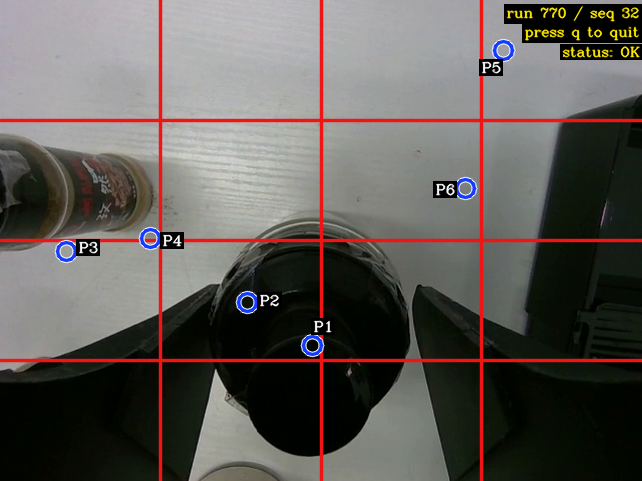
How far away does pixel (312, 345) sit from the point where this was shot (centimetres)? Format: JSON {"answer_cm": 7.8}
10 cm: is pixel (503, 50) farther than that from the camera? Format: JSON {"answer": true}
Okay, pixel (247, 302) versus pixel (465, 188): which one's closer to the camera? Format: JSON {"answer": "pixel (247, 302)"}
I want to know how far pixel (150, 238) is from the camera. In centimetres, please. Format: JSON {"answer_cm": 21.1}
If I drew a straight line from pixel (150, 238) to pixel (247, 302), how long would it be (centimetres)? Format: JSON {"answer_cm": 13.0}
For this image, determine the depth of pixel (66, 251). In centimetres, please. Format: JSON {"answer_cm": 21.2}
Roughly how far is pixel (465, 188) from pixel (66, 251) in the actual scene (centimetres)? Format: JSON {"answer_cm": 21.8}
